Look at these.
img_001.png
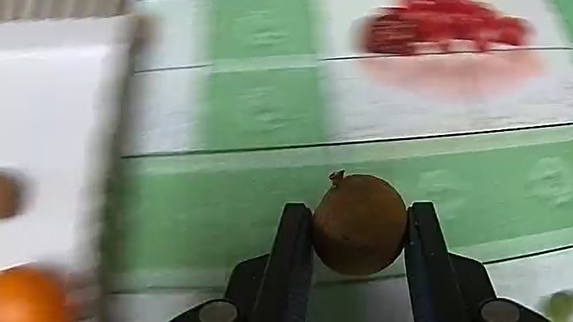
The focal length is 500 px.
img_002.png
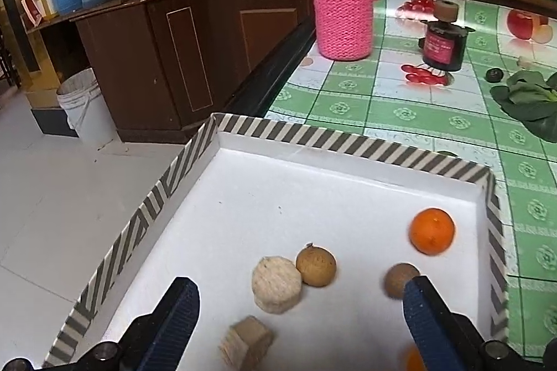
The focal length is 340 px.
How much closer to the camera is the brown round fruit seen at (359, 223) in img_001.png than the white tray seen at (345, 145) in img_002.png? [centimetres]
14.0 centimeters
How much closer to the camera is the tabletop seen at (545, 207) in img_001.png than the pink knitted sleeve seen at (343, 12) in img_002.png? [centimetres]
17.1 centimeters
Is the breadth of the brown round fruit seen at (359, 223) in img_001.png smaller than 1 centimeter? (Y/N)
N
